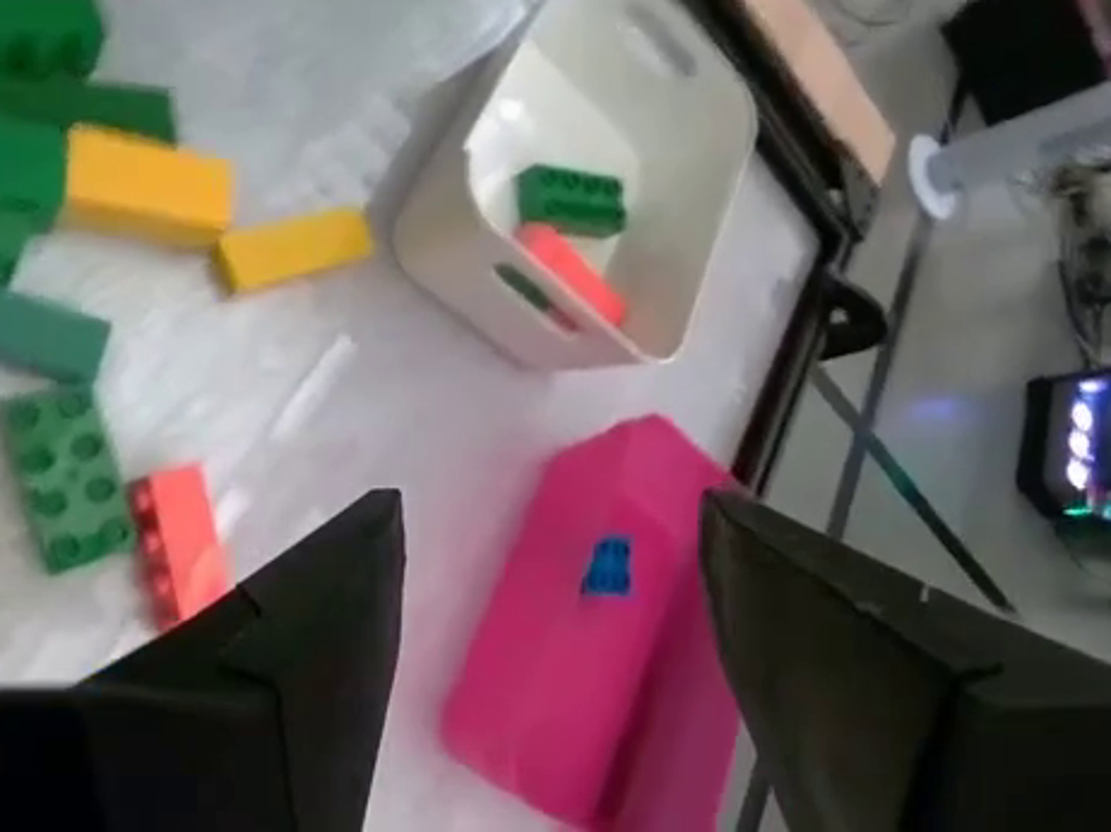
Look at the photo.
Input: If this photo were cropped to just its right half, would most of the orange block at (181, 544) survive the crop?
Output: no
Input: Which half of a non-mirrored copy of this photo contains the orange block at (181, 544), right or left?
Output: left
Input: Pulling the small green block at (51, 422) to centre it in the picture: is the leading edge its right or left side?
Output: right
